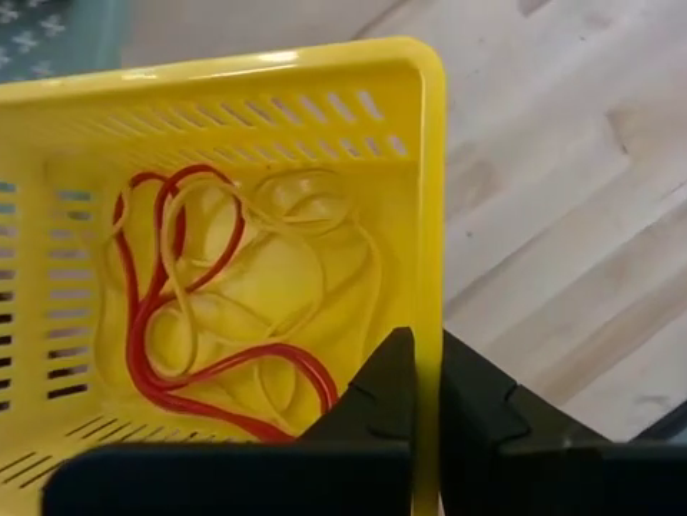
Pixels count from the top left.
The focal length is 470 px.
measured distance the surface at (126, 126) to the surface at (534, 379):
33.1 centimeters
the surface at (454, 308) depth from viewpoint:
34.2 centimeters
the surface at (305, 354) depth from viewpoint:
14.7 centimeters
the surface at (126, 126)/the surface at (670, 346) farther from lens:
the surface at (670, 346)
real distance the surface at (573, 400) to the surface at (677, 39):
28.1 centimeters
